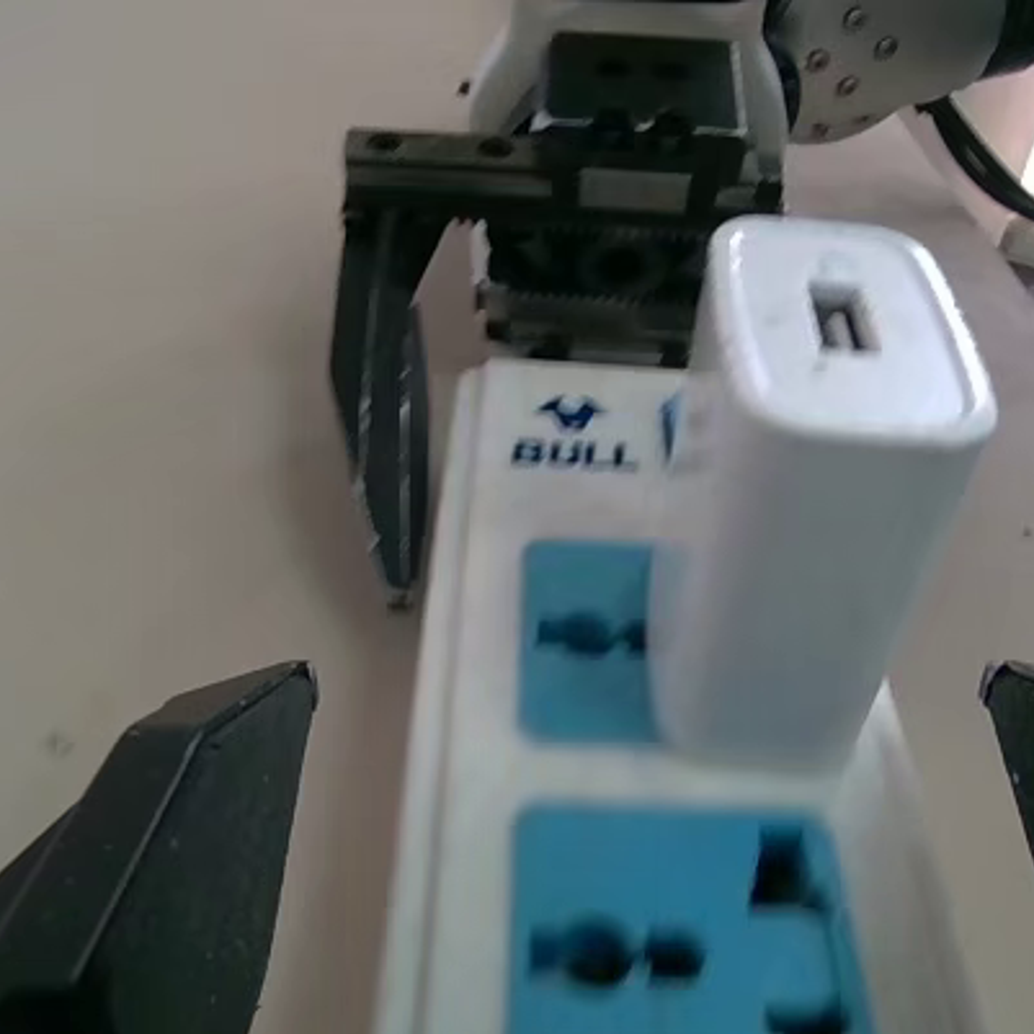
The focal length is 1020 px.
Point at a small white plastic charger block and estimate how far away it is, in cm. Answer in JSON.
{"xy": [836, 411], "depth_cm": 8.8}
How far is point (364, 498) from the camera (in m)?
0.17
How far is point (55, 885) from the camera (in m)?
0.06
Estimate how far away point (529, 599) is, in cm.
13.1
